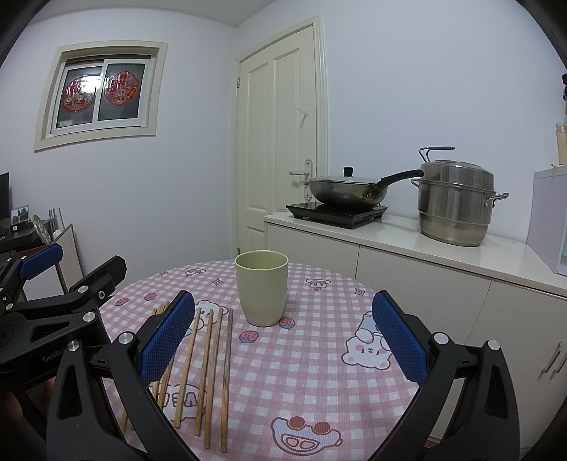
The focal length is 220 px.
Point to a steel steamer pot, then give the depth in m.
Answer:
[455,206], 0.465 m

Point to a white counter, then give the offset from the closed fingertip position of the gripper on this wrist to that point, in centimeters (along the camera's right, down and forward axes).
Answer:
(443,245), offset (45.1, 0.3, 36.5)

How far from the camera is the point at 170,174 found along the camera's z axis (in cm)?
145.7

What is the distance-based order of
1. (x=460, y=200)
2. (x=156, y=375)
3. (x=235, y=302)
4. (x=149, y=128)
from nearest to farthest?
(x=156, y=375) < (x=235, y=302) < (x=460, y=200) < (x=149, y=128)

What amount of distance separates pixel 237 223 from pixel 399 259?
1547 mm

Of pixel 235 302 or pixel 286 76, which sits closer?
pixel 235 302

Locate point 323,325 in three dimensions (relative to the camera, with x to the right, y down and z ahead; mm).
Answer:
(64, 147, 316)

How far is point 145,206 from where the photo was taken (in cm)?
137.6

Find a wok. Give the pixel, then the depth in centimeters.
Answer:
(347,190), 70.5 centimeters

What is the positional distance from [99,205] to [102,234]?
207 millimetres

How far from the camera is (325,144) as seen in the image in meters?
1.117

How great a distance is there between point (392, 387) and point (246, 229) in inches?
65.59

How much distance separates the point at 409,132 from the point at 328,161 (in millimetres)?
476

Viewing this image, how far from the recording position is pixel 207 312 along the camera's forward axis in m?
0.344

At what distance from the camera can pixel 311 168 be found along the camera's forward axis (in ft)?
3.979

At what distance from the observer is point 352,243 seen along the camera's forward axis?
0.581m

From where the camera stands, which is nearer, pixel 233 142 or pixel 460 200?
pixel 460 200

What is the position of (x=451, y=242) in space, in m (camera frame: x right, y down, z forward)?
(0.487, 0.033, 0.493)

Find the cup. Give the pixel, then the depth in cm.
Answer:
(261, 287), 28.7 cm

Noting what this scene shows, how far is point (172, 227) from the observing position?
155.0 centimetres

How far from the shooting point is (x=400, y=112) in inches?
30.90
